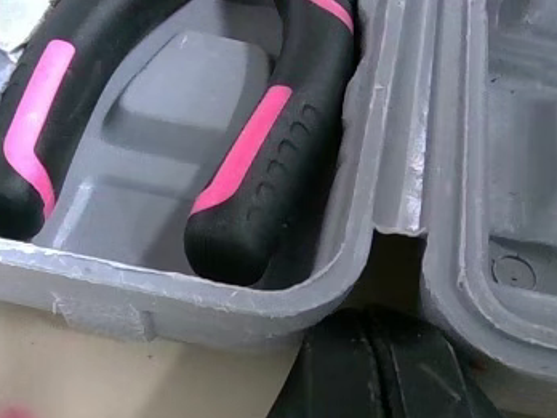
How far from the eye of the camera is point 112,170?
4.29 inches

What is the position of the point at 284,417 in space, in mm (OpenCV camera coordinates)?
(1, 22, 66)

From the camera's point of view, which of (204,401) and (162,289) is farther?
(204,401)

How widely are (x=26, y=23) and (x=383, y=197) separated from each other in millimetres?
67

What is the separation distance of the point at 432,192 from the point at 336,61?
0.105 ft

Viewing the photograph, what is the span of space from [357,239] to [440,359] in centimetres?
1.8

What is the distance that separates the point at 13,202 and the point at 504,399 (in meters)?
0.071

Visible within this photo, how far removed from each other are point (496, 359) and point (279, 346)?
2.7cm

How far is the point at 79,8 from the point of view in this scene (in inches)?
4.11

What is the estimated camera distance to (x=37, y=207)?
0.294 feet

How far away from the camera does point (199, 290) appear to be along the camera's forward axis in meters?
0.075

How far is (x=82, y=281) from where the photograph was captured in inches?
2.88

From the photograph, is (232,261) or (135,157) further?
(135,157)

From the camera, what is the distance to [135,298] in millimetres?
74

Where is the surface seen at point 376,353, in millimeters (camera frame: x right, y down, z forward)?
(11, 16, 71)

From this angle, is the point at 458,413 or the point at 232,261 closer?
the point at 458,413

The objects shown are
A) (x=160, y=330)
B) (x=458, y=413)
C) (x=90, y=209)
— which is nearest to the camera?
(x=458, y=413)

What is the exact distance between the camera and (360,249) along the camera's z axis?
7.8 cm

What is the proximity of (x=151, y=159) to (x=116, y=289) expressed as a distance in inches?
1.65

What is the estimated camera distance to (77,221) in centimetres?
10.2

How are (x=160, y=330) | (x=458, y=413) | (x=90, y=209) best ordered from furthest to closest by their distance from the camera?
(x=90, y=209)
(x=160, y=330)
(x=458, y=413)

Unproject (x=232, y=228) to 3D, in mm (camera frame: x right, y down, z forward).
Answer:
(-6, 3, 85)

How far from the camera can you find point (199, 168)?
0.361 ft
